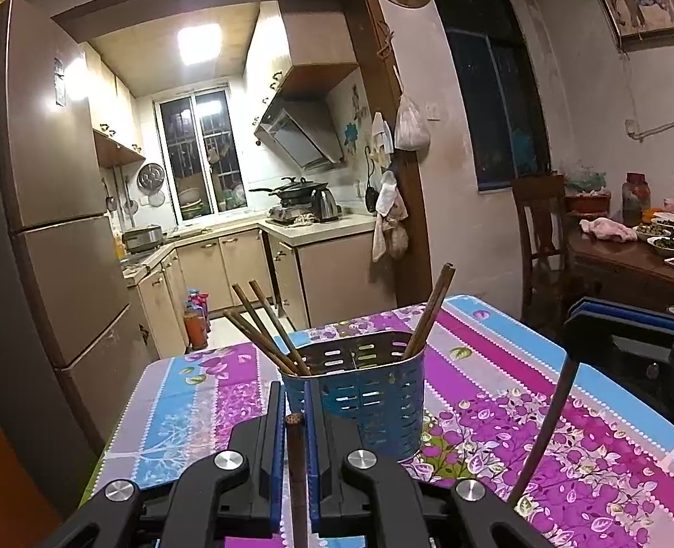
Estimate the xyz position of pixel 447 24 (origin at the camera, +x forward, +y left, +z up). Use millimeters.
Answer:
(1583, -673, 1407)

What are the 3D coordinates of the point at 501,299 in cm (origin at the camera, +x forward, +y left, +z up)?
(192.0, -96.3, -13.5)

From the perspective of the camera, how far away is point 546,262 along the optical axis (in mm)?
1898

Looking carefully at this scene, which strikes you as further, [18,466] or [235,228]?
[235,228]

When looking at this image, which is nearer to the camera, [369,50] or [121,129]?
[369,50]

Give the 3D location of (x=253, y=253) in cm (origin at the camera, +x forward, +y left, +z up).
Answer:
(312.2, 74.0, 18.7)

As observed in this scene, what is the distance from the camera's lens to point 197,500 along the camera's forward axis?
0.197 ft

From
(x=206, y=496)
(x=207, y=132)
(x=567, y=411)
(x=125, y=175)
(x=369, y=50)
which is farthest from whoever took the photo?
(x=207, y=132)

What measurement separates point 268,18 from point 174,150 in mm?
1985

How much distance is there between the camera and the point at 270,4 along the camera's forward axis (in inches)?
63.32

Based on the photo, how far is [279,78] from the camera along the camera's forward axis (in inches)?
72.63

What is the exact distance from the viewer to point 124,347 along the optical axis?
1016 millimetres

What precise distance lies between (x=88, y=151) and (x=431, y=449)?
4.329 ft

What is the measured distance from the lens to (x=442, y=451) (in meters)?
0.380

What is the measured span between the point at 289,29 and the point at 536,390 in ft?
6.177

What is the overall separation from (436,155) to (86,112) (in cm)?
151.4

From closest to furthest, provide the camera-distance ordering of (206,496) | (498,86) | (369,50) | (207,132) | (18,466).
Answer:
(206,496), (18,466), (369,50), (498,86), (207,132)

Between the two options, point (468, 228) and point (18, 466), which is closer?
point (18, 466)

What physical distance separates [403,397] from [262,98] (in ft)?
8.717

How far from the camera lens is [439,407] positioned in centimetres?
46.4

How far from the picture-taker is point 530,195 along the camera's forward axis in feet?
5.957

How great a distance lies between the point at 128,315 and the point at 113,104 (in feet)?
6.278

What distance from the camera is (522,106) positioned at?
6.209 ft
